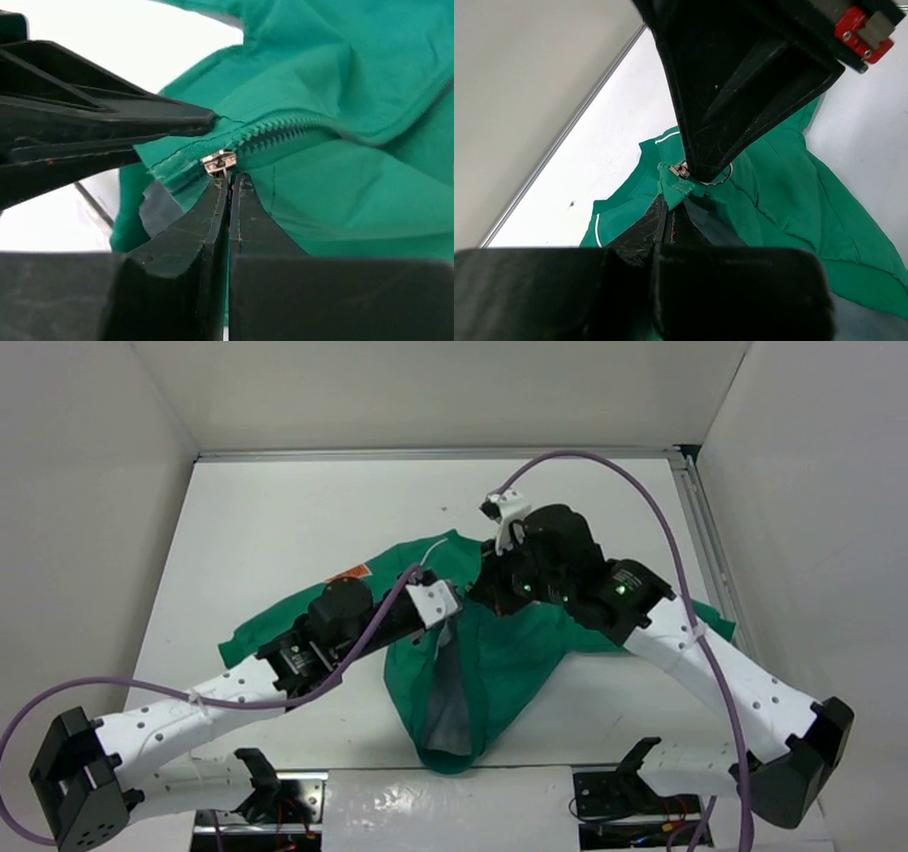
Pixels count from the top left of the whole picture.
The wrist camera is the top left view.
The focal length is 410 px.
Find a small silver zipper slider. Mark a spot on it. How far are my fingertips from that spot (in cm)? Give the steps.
Where the fingertips would meet: pixel (233, 182), depth ~ 14.9 cm
Small silver zipper slider: pixel (218, 161), depth ~ 14.6 cm
Ahead = object depth - fingertip depth = 14.6 - 14.9 = -0.3 cm
Right of the fingertips ~ -0.5 cm
Down from the fingertips ~ -0.8 cm
Total distance = sqrt(ahead**2 + right**2 + down**2) = sqrt((-0.3)**2 + (-0.5)**2 + (-0.8)**2) = 1.0 cm
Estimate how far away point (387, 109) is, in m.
0.342
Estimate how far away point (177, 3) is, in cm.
43.8
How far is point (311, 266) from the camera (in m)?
0.033
